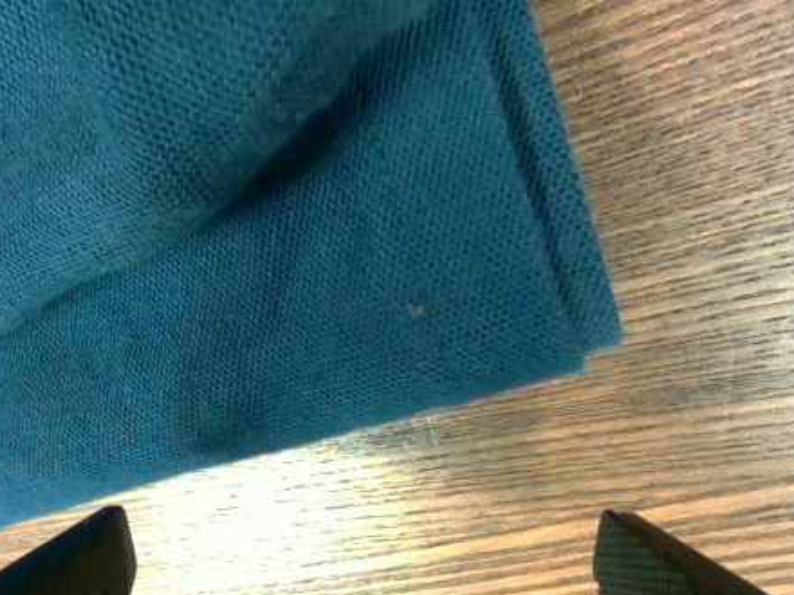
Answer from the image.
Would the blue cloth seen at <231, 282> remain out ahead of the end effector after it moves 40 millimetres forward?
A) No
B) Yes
A)
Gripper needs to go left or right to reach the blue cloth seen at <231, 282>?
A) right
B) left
B)
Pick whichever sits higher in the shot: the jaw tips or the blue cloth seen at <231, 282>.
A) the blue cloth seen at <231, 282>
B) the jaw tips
A)
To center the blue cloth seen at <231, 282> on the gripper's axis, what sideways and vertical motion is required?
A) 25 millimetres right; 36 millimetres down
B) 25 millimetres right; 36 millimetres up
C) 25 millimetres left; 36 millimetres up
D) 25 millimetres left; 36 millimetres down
C)
